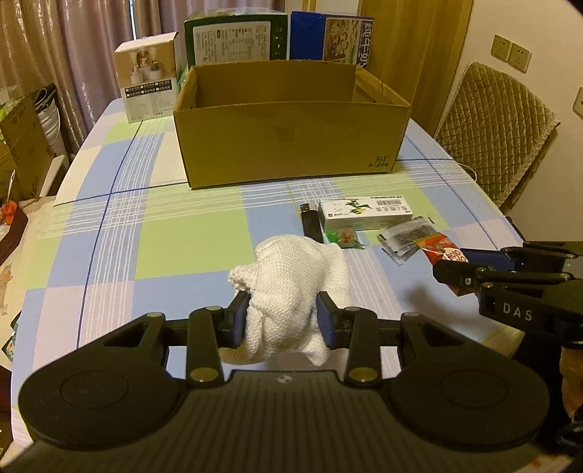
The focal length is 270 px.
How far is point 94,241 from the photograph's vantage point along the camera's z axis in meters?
0.318

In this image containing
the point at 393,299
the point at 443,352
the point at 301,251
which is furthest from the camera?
the point at 393,299

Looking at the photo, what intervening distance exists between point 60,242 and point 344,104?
1.505 ft

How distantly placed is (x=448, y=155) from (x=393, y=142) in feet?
0.738

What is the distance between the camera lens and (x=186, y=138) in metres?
0.325

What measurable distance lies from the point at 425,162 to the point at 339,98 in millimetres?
226

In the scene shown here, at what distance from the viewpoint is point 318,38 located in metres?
0.486

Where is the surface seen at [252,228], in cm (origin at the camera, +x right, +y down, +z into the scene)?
(-4.2, -0.3, 35.1)

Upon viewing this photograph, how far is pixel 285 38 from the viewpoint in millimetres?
451

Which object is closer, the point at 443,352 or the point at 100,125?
the point at 443,352

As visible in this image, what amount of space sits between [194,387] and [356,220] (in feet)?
1.013

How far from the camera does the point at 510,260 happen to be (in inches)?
6.15

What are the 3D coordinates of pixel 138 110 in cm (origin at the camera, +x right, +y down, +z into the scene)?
(-33.4, -27.6, 51.2)

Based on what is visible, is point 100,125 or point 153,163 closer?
point 153,163

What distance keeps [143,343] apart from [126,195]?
38.3 cm

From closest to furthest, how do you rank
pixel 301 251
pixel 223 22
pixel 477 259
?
pixel 301 251 < pixel 477 259 < pixel 223 22

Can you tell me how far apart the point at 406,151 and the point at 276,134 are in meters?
0.303

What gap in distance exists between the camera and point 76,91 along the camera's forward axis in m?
1.078

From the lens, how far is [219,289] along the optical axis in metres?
0.288

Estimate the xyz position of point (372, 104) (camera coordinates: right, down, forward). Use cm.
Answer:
(12.0, -17.4, 33.2)

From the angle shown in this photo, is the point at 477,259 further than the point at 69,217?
No

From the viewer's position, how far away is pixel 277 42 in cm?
45.4

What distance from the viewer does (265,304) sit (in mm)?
126
